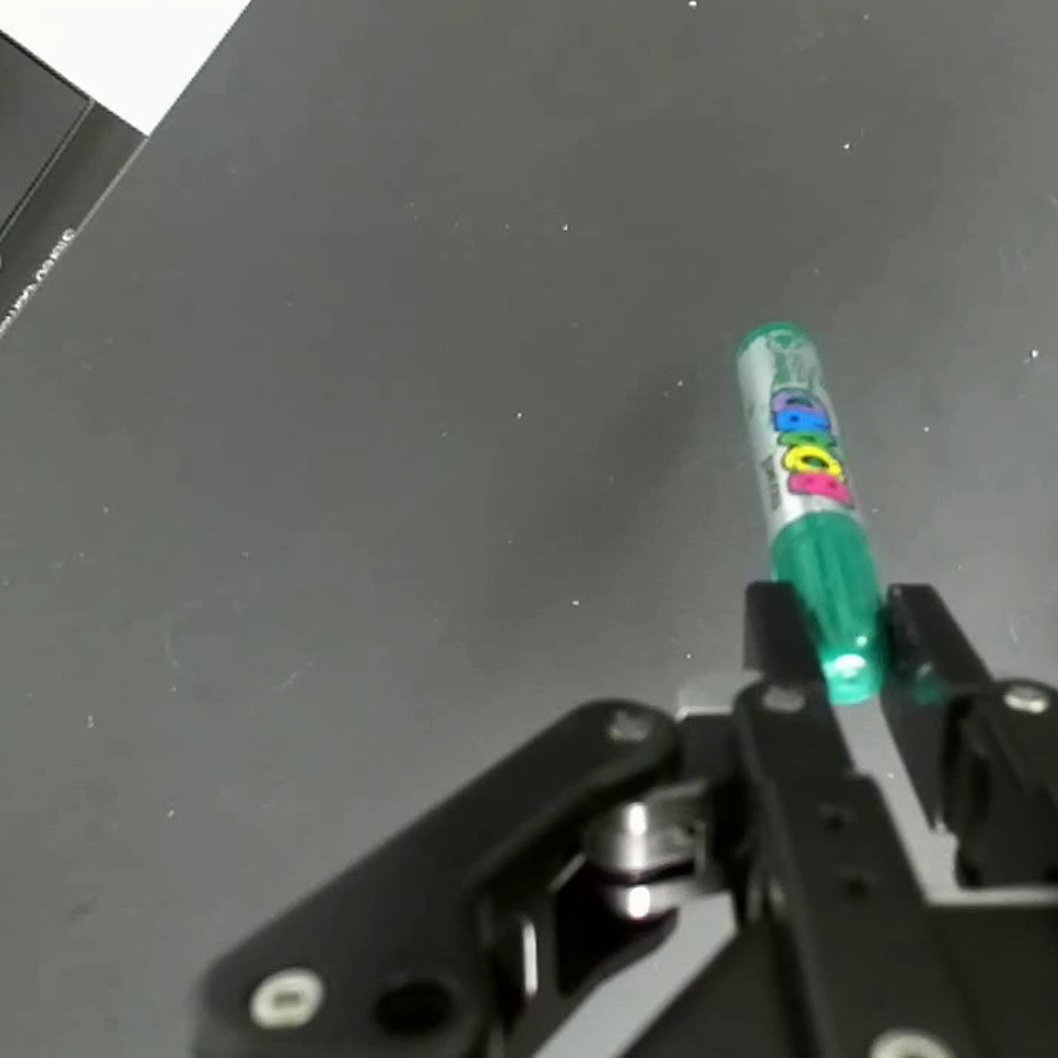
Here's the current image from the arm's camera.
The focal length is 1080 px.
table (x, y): (413,485)
